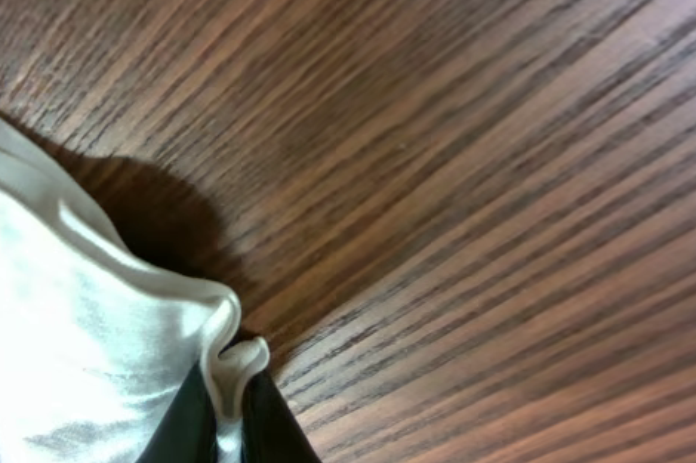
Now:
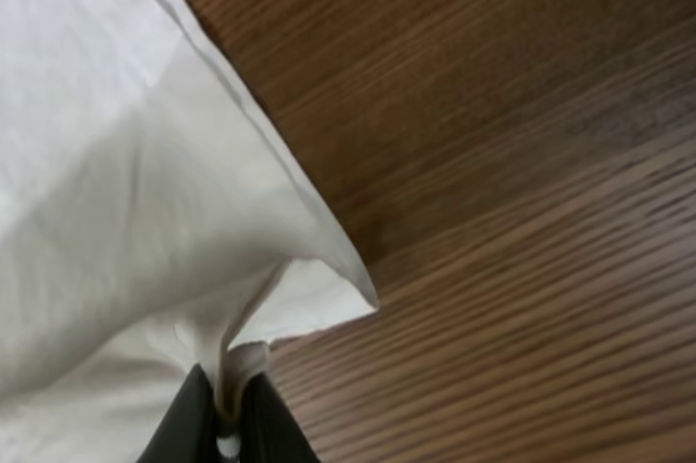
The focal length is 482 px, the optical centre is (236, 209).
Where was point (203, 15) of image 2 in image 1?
out of view
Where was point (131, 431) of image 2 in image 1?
out of view
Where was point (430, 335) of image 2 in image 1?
[363, 374]
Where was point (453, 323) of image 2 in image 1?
[409, 345]
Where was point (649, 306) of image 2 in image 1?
out of view
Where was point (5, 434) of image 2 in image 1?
out of view
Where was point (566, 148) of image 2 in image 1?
out of view
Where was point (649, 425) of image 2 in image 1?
out of view
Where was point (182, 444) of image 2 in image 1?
on the gripper
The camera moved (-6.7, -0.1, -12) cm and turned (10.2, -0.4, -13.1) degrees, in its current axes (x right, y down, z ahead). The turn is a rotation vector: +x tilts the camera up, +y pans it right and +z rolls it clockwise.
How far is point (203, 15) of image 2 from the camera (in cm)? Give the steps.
In image 1: out of view, so can't triangulate
Depth by eye ~ 18.9 cm
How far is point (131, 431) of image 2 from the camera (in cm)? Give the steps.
In image 1: out of view, so can't triangulate
Depth by eye ~ 25.3 cm
